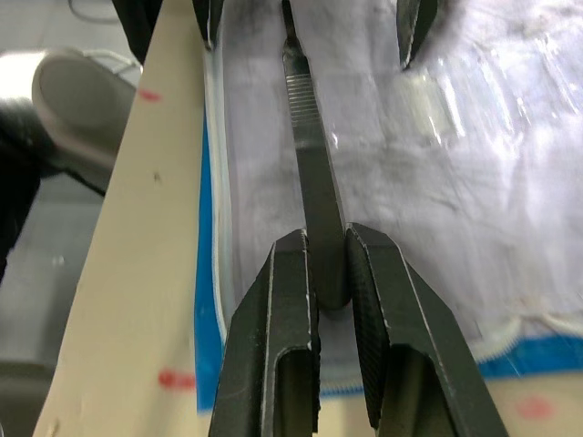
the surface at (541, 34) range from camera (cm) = 12.6
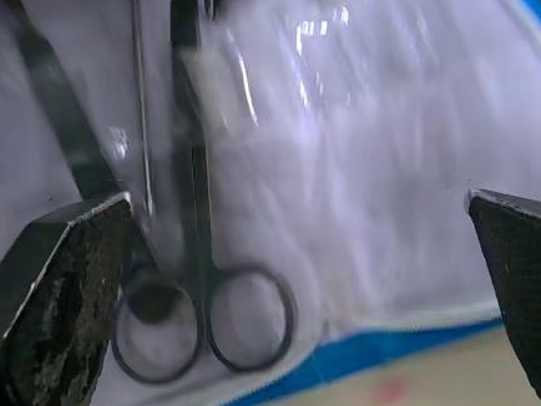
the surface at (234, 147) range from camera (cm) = 14.7
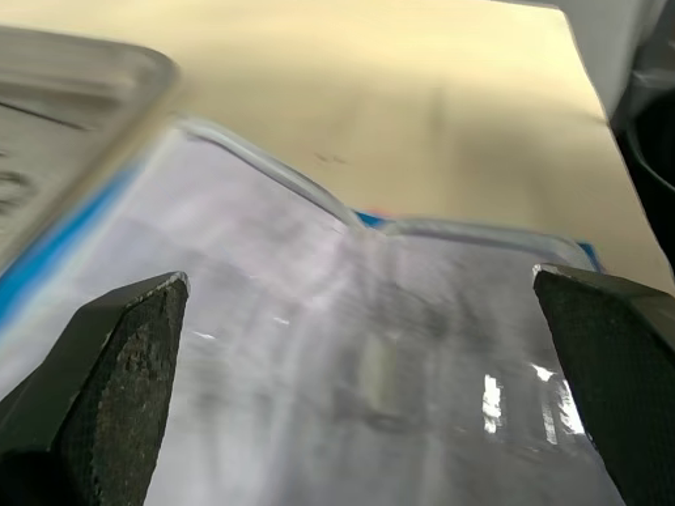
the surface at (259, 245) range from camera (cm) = 17.7
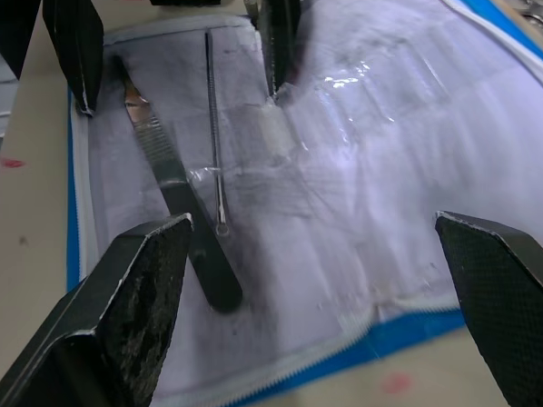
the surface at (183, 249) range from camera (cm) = 9.6
